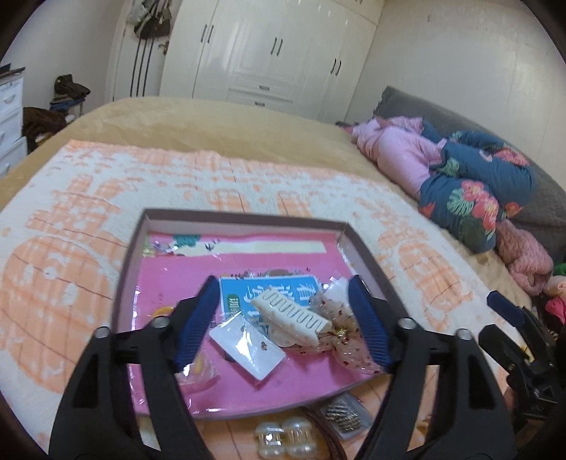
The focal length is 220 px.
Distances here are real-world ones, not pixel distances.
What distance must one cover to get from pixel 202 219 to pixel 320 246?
17.8 cm

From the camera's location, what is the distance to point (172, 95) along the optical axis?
73.86 inches

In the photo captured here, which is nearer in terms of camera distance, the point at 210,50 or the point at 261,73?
the point at 210,50

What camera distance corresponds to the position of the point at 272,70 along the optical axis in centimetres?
203.0

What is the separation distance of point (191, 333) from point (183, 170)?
38.7 cm

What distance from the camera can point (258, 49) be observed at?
71.74 inches

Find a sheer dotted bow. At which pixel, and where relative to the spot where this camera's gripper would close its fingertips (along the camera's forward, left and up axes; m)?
(340,326), offset (0.071, -0.059, -0.068)

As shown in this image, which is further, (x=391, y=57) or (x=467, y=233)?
(x=391, y=57)

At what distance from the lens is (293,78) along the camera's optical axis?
2.156 meters

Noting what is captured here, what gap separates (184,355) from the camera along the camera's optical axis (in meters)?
0.062

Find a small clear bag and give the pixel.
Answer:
(248, 345)

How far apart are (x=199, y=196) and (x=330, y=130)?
1308 millimetres

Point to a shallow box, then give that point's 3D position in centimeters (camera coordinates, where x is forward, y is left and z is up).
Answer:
(244, 217), at (28.5, 5.0, 1.1)

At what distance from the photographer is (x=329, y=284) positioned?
0.268 meters

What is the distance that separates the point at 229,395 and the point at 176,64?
104.27 inches

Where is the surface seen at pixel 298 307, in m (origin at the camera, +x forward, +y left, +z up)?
(0.190, -0.014, -0.075)

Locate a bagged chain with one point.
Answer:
[341, 419]

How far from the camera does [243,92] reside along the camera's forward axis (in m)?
2.119

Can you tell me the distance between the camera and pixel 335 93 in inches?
94.17

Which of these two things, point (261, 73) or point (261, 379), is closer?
point (261, 379)

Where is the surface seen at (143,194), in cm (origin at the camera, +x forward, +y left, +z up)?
(30.0, 22.6, 5.0)
